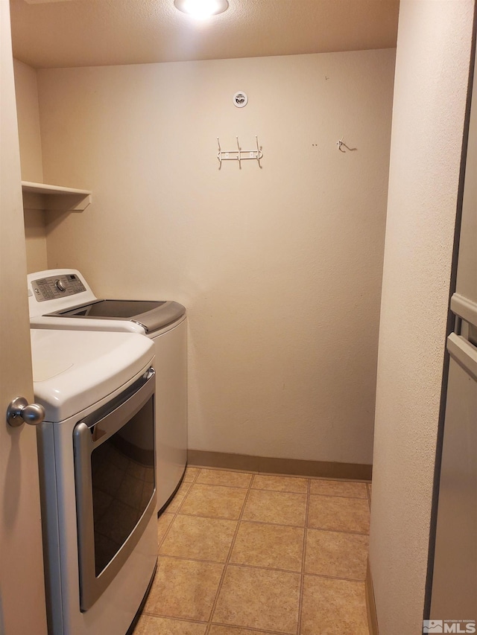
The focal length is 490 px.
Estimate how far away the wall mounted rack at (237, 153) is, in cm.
254.1
